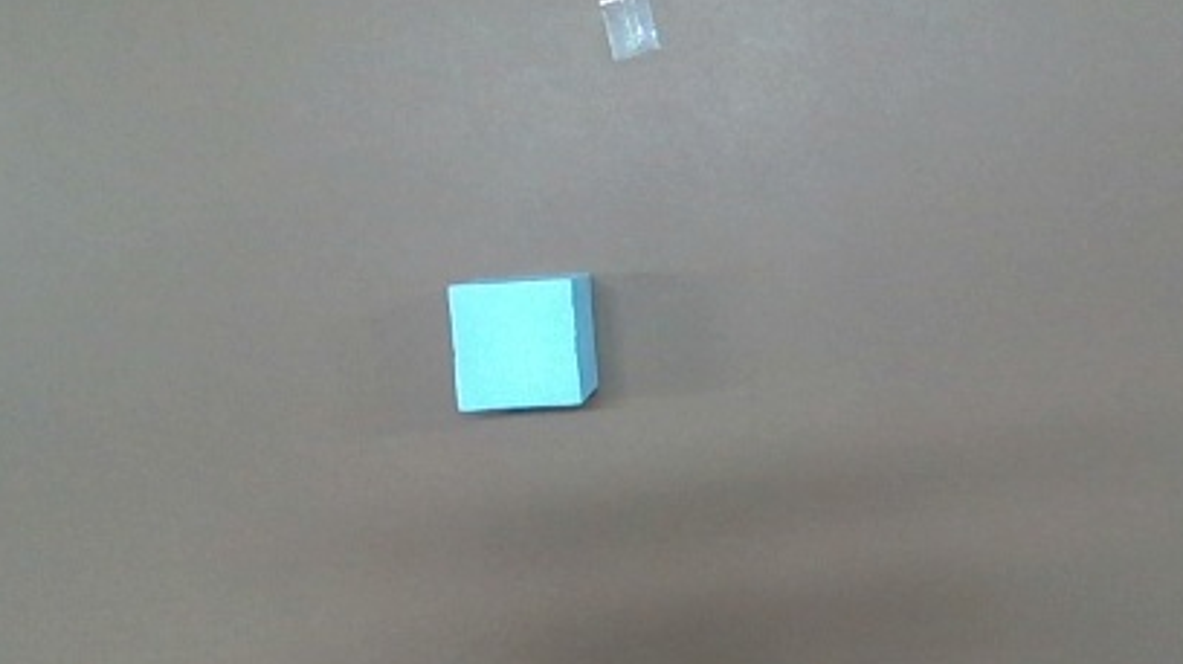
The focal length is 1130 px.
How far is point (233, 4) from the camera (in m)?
0.563
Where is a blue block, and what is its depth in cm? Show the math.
Location: (526, 346)
Endpoints: (453, 349), (591, 339)
Apparent size = sqrt((591 - 453)^2 + (349 - 339)^2) = 138 px
Real size ≈ 6.8 cm
Distance = focal length * real size / apparent size = 1130 * 6.8 / 138 = 55.7 cm
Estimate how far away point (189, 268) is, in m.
0.589
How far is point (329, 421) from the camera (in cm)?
60.1
